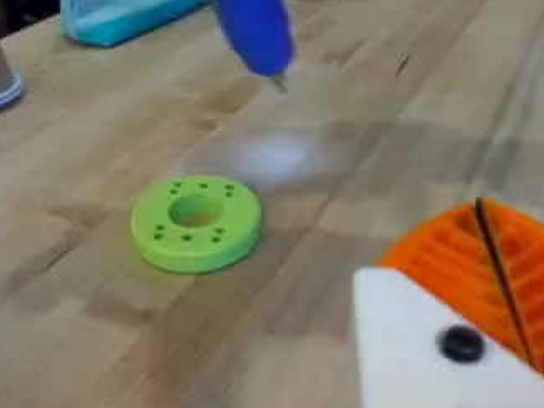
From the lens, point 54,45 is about 27 inches away.
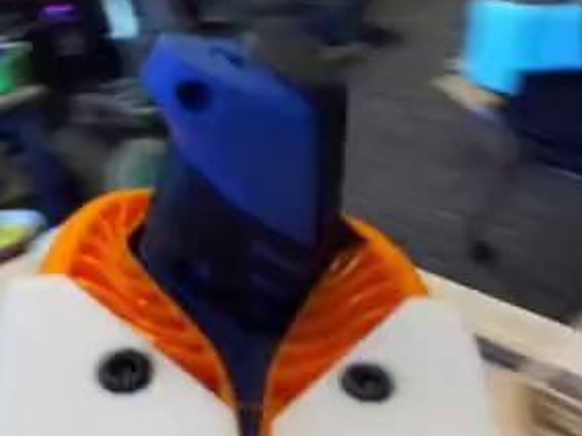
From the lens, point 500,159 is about 123 inches away.
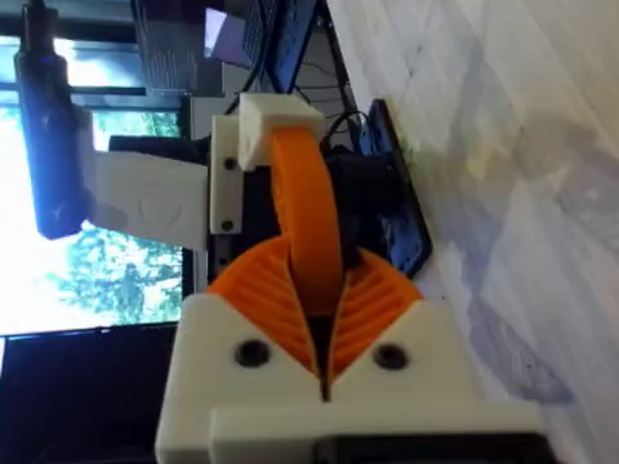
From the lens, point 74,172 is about 12 inches away.
